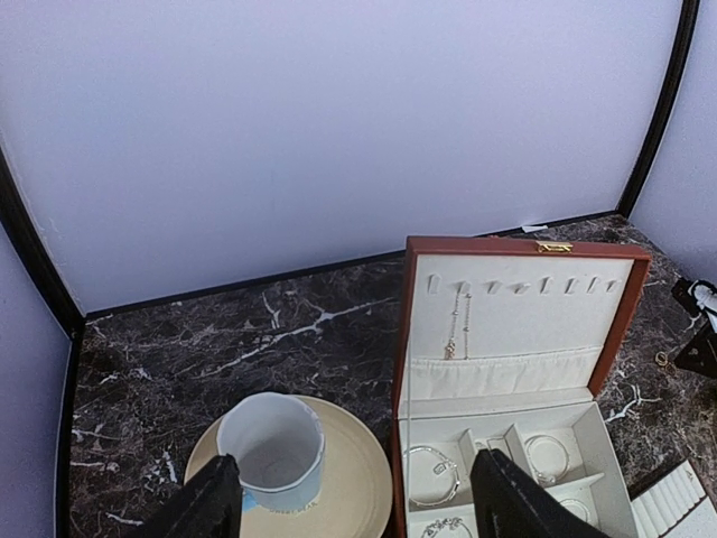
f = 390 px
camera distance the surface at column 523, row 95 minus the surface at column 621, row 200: -0.276 meters.
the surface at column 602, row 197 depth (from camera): 0.755 meters.
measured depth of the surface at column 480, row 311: 0.311 meters.
